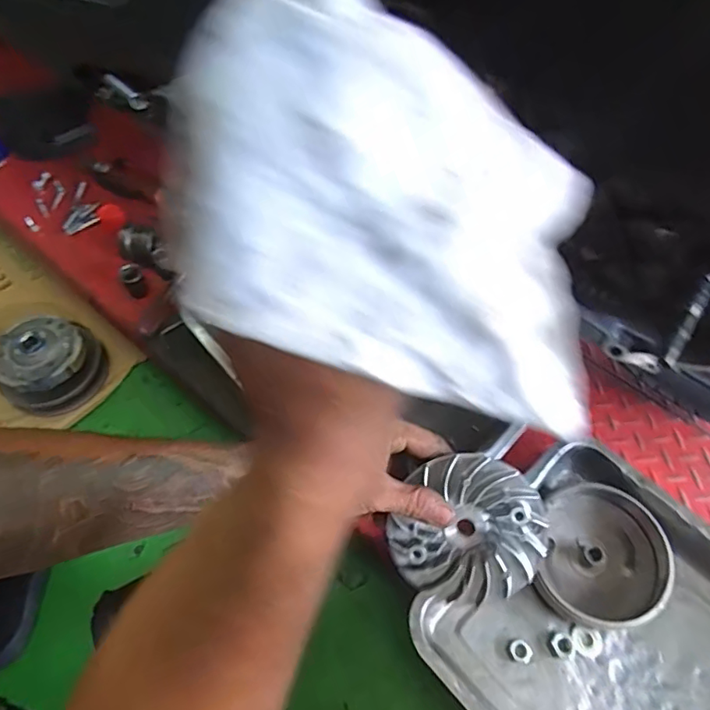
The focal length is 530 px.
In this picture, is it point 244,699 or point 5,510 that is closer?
point 244,699

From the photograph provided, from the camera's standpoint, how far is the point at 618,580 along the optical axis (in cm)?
52.3

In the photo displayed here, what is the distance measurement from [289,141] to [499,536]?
0.338 metres

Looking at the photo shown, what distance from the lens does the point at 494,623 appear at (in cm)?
49.9

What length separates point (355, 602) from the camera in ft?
2.131

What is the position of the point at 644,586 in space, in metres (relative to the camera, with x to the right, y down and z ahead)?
(0.291, 0.232, 0.518)

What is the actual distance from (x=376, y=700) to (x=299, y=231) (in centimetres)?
63.1

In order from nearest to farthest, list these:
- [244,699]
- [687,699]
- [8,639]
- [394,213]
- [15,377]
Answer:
1. [394,213]
2. [244,699]
3. [687,699]
4. [8,639]
5. [15,377]

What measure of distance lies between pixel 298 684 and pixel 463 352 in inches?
23.94

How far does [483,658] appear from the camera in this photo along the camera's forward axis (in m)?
0.483

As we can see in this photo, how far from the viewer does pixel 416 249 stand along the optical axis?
0.123 m

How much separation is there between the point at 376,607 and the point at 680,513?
0.359m

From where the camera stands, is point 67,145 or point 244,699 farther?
point 67,145

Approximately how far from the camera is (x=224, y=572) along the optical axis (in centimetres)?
19.3

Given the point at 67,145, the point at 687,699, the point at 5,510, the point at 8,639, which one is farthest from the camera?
the point at 67,145

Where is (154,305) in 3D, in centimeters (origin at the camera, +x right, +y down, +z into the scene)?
(-26.3, -6.5, 70.3)

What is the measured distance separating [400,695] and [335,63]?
660mm

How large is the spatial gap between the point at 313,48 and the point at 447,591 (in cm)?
37.4

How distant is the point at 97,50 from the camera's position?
19.88 inches

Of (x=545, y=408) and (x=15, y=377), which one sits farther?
(x=15, y=377)

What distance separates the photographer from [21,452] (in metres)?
0.314

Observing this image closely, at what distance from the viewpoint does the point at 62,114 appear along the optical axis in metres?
0.883

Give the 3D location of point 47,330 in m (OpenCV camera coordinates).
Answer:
(-0.439, -0.035, 0.768)
